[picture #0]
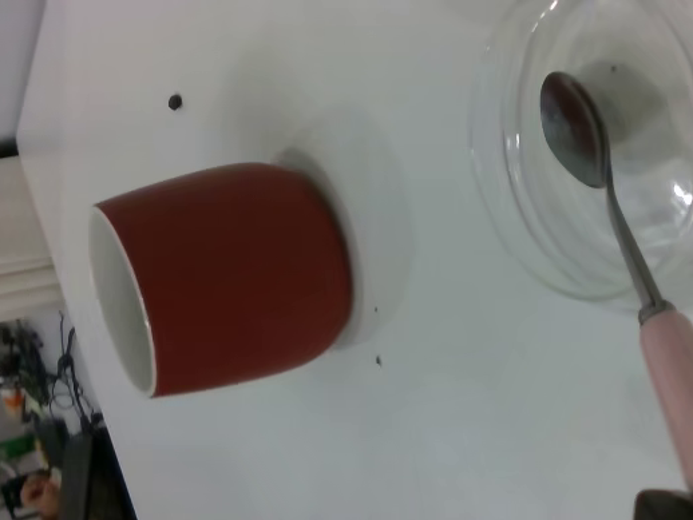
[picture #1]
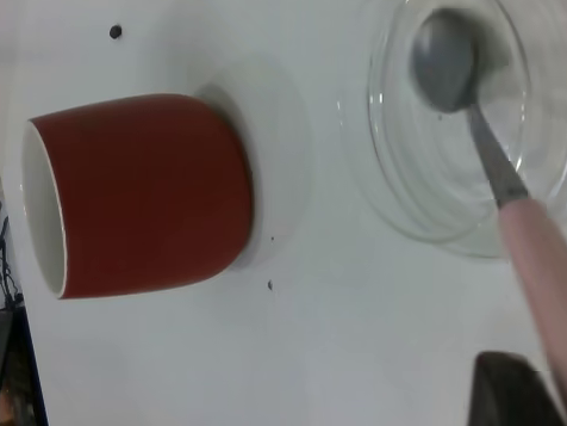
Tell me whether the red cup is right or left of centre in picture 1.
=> Left
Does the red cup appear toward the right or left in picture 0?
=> Left
